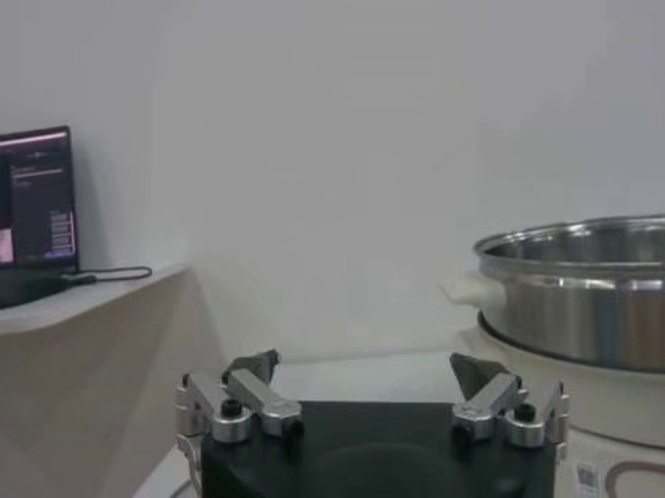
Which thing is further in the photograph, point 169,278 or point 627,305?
point 169,278

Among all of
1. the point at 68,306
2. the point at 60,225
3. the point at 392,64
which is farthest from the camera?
the point at 60,225

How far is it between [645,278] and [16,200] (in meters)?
0.94

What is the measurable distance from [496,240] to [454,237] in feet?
0.81

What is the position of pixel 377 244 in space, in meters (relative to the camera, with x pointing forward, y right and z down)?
(0.754, 0.076, -0.008)

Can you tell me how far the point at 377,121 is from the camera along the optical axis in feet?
2.41

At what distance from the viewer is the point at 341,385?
2.229 ft

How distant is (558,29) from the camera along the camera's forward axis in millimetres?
671

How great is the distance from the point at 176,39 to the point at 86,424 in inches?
29.50

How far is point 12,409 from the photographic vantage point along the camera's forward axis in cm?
91.1

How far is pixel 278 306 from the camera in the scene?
79.5cm

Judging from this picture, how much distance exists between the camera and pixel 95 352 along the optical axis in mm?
865

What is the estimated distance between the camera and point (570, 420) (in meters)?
0.34

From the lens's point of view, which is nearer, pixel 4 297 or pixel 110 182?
pixel 4 297

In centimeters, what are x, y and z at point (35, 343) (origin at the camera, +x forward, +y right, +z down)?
(88.2, -57.8, 18.3)

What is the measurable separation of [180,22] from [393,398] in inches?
28.14

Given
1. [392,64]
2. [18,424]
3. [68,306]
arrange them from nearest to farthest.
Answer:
[68,306] → [392,64] → [18,424]

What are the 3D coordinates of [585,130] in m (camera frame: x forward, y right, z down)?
(0.676, 0.395, -0.184)

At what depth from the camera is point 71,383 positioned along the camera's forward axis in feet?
2.89

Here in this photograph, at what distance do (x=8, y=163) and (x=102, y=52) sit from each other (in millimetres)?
261

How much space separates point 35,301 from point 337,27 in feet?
1.95

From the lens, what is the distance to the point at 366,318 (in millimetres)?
770
